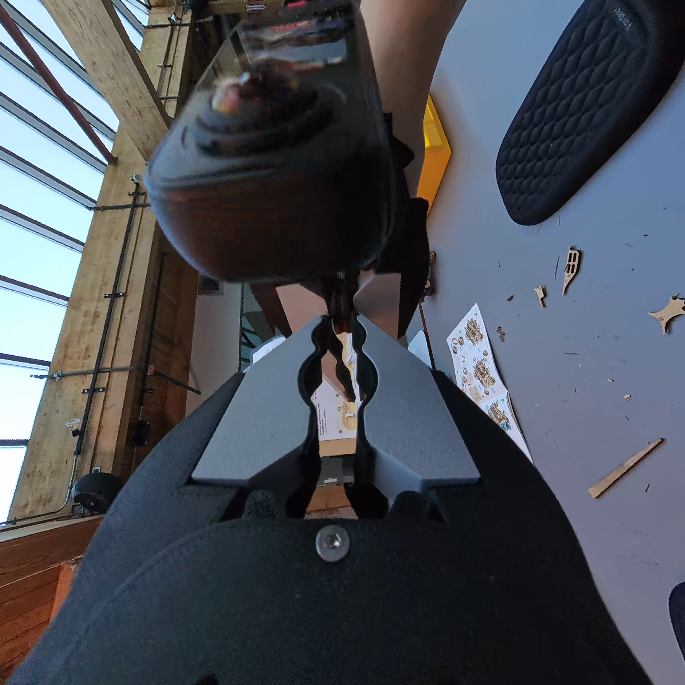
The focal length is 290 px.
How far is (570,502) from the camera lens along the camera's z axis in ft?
1.059

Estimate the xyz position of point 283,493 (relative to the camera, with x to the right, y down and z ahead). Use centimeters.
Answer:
(-1.5, 3.8, 7.2)

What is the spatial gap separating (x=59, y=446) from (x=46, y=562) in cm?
142.0

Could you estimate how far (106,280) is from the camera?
3562 millimetres

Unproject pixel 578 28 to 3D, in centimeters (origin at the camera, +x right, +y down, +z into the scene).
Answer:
(20.1, -26.7, 24.4)

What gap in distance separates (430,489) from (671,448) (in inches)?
11.32

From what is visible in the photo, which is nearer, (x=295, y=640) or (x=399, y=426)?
(x=295, y=640)

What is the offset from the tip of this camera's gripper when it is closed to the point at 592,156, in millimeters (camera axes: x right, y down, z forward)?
(215, -146, 95)

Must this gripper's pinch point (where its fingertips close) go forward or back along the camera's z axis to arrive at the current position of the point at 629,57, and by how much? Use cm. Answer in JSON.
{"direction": "forward", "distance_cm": 5.7}

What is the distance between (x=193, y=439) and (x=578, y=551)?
0.085 m

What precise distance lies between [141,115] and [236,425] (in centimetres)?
541.6

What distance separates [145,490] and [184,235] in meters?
0.054

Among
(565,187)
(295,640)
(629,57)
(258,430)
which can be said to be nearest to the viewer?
(295,640)

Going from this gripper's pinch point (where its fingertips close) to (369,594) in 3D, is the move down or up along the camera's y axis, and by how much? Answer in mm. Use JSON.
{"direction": "down", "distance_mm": 53}

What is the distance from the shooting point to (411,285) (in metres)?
0.146

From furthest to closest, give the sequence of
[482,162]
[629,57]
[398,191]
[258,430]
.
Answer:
1. [482,162]
2. [629,57]
3. [398,191]
4. [258,430]

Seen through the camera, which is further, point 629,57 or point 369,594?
point 629,57

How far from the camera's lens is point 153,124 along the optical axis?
12.694 ft

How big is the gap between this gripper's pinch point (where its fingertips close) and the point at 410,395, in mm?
76

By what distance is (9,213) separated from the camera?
324.6cm

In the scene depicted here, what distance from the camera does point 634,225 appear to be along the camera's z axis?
0.763ft

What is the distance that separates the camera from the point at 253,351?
2.966ft

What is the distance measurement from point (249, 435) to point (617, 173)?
34.9 centimetres

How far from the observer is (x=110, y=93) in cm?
351.8

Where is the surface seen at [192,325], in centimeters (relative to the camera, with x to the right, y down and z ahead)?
(-248.6, -28.7, 477.4)

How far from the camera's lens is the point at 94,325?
3.335 metres

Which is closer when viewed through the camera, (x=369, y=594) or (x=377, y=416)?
(x=369, y=594)
